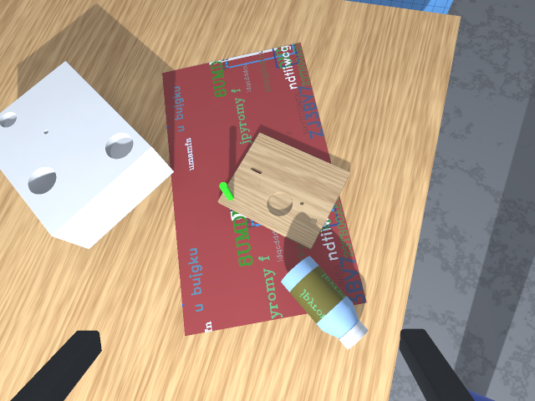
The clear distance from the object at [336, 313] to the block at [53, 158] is 21.2cm.
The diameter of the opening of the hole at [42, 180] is 3.5cm.
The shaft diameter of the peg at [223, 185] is 0.9cm.
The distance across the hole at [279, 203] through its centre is 3.2cm.
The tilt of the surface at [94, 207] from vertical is 0 deg.
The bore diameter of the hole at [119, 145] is 3.5cm.
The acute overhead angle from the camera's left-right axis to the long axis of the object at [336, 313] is 50 deg.
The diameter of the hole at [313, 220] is 0.8cm.
